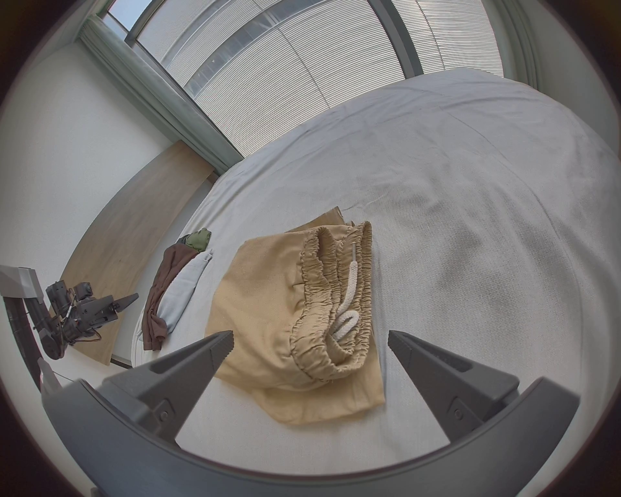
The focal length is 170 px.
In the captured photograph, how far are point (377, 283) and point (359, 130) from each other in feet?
1.452

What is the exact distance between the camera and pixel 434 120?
26.4 centimetres

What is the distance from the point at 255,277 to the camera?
0.235 m

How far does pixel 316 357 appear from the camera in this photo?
102 millimetres

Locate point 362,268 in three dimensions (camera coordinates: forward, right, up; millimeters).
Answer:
(159, 51, -19)

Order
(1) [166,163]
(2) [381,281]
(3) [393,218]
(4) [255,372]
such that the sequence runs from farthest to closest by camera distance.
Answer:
1. (1) [166,163]
2. (3) [393,218]
3. (2) [381,281]
4. (4) [255,372]

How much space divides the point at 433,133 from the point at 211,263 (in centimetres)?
60.5

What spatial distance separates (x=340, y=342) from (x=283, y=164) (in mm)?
552

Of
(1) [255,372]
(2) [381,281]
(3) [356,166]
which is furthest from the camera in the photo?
(3) [356,166]

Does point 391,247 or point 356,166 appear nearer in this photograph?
point 391,247

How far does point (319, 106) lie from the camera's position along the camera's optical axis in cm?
91.9

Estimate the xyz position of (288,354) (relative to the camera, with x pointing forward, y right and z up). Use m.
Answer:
(0.111, -0.016, -0.078)

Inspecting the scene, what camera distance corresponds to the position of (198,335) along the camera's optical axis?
0.929 feet

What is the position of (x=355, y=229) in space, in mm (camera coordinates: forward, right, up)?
(173, 48, 20)

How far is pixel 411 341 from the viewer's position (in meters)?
0.069

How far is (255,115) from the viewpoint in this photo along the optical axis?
38.43 inches

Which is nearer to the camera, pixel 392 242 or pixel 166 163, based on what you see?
pixel 392 242

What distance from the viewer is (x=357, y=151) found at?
336 mm

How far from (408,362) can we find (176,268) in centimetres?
61.7

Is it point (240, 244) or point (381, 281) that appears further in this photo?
point (240, 244)

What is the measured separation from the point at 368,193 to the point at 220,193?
0.892 m

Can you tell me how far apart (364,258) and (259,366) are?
0.463 feet

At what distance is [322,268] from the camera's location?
6.47 inches
